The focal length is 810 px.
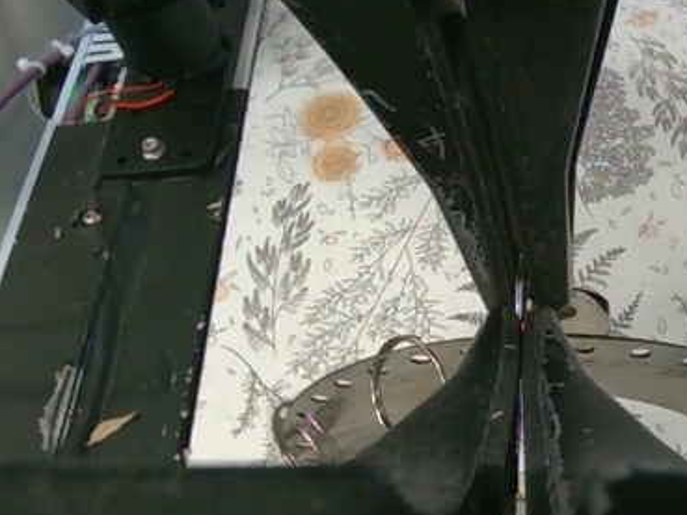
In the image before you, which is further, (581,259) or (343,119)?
(343,119)

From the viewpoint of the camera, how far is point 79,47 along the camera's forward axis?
2.023 ft

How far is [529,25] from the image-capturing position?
103 mm

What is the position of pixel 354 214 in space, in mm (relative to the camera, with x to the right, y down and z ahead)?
(8, -25, 475)

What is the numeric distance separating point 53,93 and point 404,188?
264 mm

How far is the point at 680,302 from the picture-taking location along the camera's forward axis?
0.39m

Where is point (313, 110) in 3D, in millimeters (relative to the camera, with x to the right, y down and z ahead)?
(-17, -94, 529)

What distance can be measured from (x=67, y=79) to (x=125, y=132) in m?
0.09

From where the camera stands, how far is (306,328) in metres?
0.44

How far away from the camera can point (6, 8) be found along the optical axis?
661 mm

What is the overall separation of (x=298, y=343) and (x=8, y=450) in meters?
0.15

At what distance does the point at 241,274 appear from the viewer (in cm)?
47.1

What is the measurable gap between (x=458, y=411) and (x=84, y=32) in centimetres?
59.3

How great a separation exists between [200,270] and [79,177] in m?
0.11

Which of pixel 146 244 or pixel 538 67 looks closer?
pixel 538 67

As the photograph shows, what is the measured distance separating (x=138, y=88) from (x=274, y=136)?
101 millimetres

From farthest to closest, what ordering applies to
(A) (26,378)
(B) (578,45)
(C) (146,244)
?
1. (C) (146,244)
2. (A) (26,378)
3. (B) (578,45)

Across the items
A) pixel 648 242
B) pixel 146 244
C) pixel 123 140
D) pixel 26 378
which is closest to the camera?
pixel 648 242

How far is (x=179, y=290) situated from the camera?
0.47 metres

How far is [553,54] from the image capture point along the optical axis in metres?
0.11

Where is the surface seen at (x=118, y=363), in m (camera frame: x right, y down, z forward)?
(-0.113, 0.054, 0.457)

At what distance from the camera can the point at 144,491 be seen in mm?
36

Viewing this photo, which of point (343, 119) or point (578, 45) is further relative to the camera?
point (343, 119)
